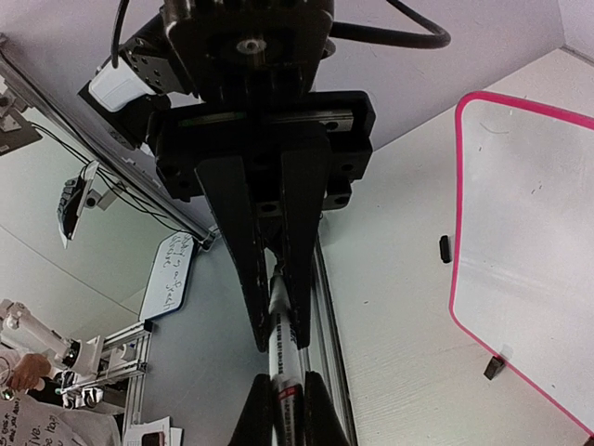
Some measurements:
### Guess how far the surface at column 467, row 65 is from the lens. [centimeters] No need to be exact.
55

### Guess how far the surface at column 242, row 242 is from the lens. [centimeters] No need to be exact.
12

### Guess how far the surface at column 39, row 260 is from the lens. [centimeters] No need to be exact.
133

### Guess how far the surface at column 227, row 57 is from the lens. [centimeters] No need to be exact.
7

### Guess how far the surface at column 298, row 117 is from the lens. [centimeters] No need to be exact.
13

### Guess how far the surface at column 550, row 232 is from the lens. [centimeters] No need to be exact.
18

